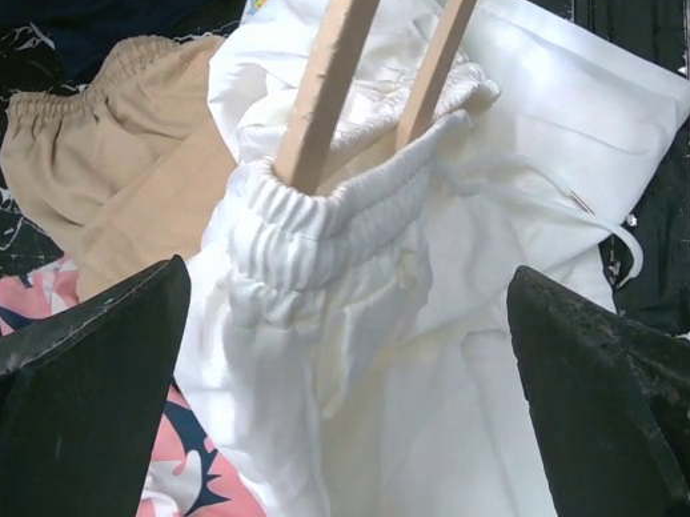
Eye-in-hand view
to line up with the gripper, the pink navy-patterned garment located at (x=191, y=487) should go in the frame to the right.
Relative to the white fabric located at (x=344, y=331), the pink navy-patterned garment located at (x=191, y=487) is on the left in the image.
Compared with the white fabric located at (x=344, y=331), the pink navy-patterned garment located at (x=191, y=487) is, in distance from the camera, farther.
